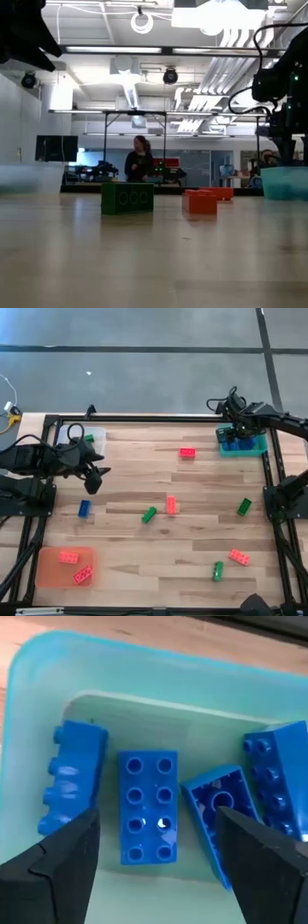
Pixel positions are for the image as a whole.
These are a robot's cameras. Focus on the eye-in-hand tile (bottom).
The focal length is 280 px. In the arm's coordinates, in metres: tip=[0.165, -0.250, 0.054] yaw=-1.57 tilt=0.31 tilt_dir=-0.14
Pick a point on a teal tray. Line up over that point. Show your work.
Teal tray: at (31, 744)
Spot straight below the gripper: (149, 799)
Gap right in the image ≈ -0.071 m
Gap up in the image ≈ 0.031 m
Image right, in the arm's axes = (cos(yaw), sin(yaw)) = (cos(-1.57), sin(-1.57)) = (0.001, -1.000)
Image up, in the arm's axes = (-sin(yaw), cos(yaw)) = (1.000, 0.001)
Move = gap right * image right + gap up * image up = -0.071 * (0.001, -1.000) + 0.031 * (1.000, 0.001) = (0.031, 0.071) m
Target = tip + move = (0.165, -0.250) + (0.031, 0.071) = (0.196, -0.179) m
Length of the move = sqrt(0.031^2 + 0.071^2) = 0.077 m
Lined up to begin with (within 0.02 m)? 0.077 >= 0.02, so no
